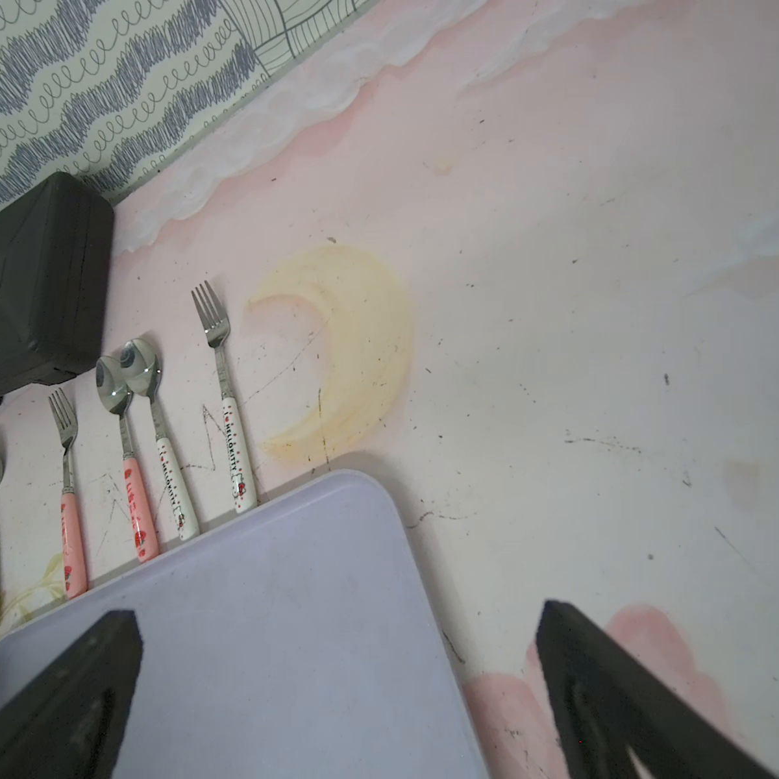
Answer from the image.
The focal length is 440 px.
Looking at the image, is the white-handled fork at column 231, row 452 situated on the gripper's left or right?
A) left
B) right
A
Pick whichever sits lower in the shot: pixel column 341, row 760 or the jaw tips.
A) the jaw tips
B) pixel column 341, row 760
B
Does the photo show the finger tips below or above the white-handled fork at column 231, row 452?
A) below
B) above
A
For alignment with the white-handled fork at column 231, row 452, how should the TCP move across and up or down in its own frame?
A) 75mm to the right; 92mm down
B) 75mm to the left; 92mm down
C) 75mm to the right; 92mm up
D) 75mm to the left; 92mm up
B
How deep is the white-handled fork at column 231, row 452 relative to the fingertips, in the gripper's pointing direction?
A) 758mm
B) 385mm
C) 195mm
C
